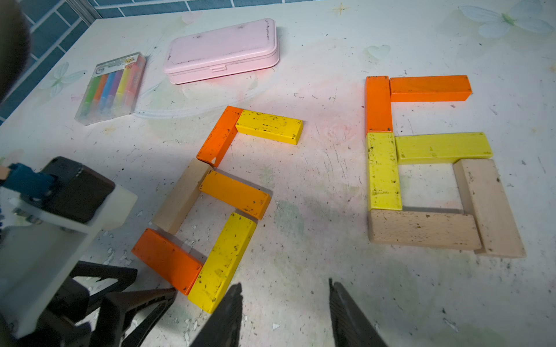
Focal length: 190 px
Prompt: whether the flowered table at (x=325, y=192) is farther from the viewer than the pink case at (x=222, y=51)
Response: no

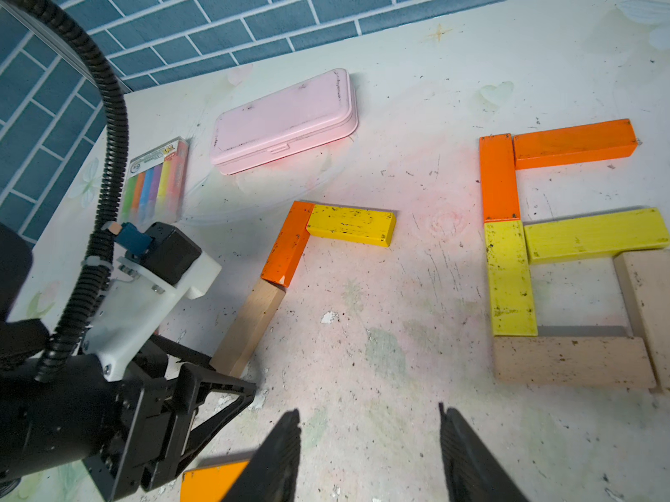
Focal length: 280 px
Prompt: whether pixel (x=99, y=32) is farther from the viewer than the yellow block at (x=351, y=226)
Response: yes

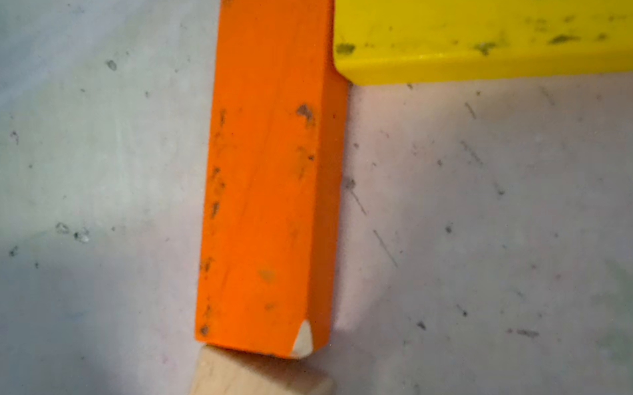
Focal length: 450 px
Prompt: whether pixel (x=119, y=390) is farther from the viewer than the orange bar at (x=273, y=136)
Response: yes

